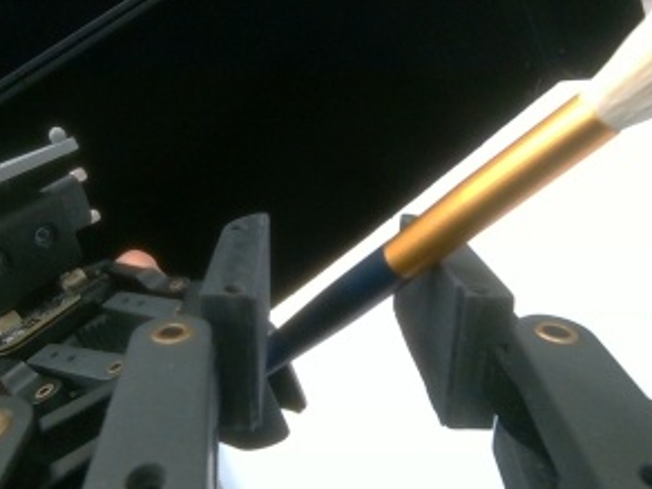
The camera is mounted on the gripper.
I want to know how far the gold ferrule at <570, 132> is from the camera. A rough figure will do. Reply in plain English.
The estimated depth of the gold ferrule at <570, 132> from the camera is 6 centimeters.
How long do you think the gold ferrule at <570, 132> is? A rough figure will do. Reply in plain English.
The length of the gold ferrule at <570, 132> is about 4 centimeters.
